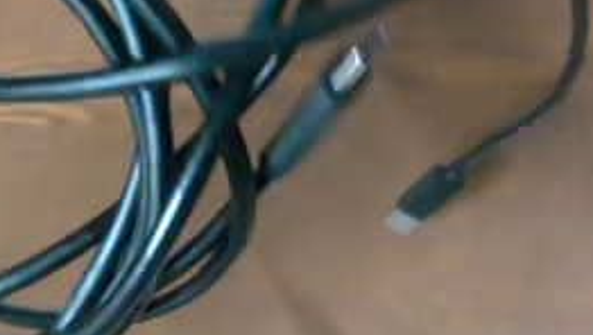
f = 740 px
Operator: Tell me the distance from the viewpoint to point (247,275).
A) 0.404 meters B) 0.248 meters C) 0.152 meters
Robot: A
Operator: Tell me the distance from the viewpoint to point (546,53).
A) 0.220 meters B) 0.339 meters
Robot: B
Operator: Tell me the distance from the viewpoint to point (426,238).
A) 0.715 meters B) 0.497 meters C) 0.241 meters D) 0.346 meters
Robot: D
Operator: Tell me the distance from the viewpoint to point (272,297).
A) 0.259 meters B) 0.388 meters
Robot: B
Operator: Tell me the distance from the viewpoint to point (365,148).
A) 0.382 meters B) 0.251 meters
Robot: A
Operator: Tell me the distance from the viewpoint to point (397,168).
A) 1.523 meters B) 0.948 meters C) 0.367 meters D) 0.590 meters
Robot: C
